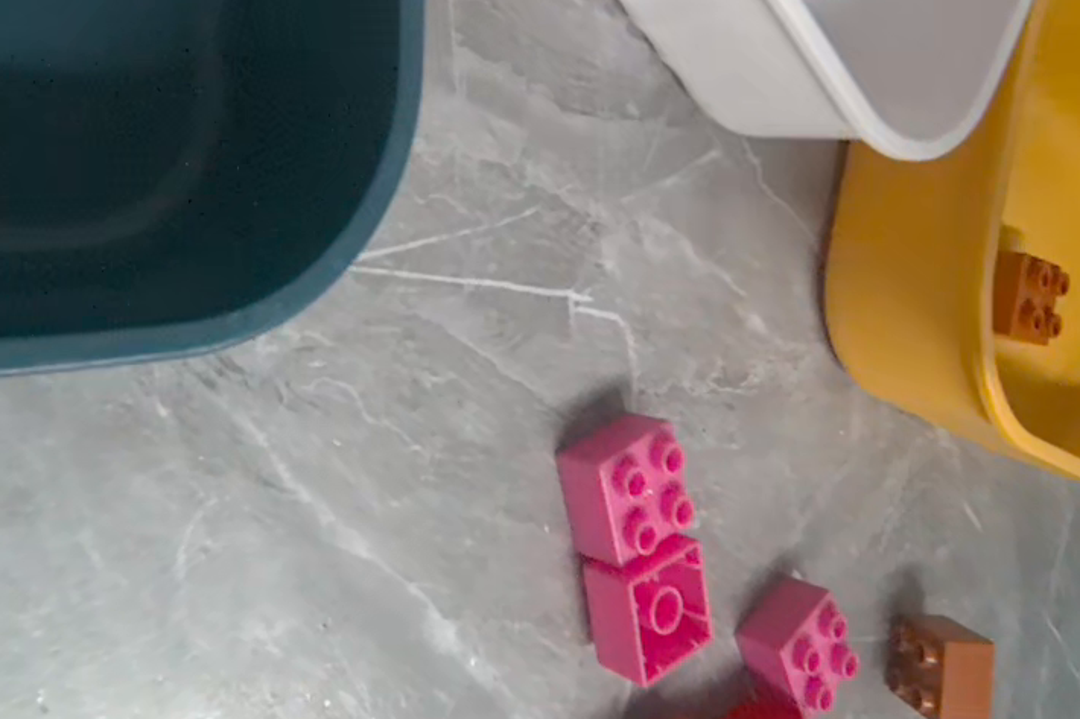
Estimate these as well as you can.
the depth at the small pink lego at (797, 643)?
0.344 m, roughly.
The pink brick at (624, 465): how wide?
About 0.036 m across.
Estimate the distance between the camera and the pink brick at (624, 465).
0.291 m.
